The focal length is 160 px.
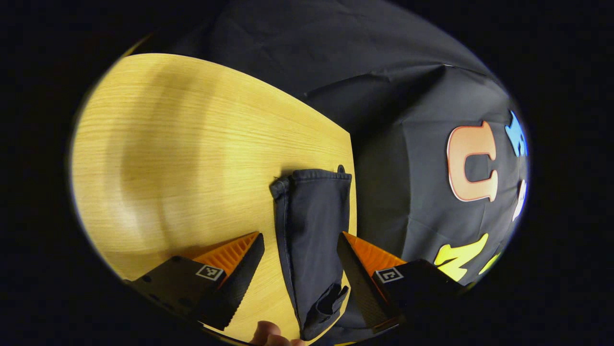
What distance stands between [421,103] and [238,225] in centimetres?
57.7

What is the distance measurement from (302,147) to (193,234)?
0.20 meters

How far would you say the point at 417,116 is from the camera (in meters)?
0.35

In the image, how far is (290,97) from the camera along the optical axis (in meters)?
0.22

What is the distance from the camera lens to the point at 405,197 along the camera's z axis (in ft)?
1.28

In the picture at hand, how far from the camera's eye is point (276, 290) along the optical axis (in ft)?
0.51

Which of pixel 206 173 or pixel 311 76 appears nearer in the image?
pixel 206 173

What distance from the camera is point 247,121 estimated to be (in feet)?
0.48

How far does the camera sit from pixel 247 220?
0.14 meters

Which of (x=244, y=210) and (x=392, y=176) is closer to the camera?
(x=244, y=210)

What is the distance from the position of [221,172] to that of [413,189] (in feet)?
1.55

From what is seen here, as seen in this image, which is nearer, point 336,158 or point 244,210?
point 244,210

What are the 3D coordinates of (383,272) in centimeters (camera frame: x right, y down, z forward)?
(4.6, 6.4, 6.4)

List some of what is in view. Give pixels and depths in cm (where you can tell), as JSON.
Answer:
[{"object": "bench", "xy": [191, 143], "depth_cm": 9.6}, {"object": "jeans", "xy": [312, 226]}]

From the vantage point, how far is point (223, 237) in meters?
0.11

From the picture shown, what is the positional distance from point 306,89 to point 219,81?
0.51 meters

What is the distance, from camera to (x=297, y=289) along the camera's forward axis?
173 mm

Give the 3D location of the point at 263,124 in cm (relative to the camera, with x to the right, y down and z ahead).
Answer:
(-5.0, -6.9, 16.6)
